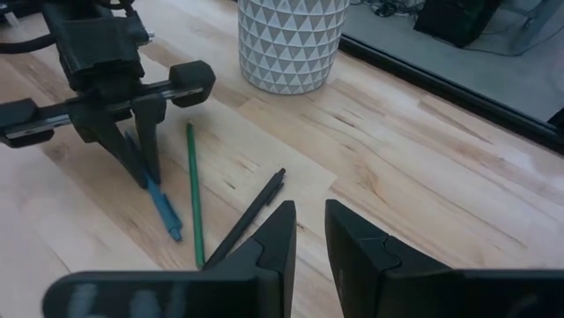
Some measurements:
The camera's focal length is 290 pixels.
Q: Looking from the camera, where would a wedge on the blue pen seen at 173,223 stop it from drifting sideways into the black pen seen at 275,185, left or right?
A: right
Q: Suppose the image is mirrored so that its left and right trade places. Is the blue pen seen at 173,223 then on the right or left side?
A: right
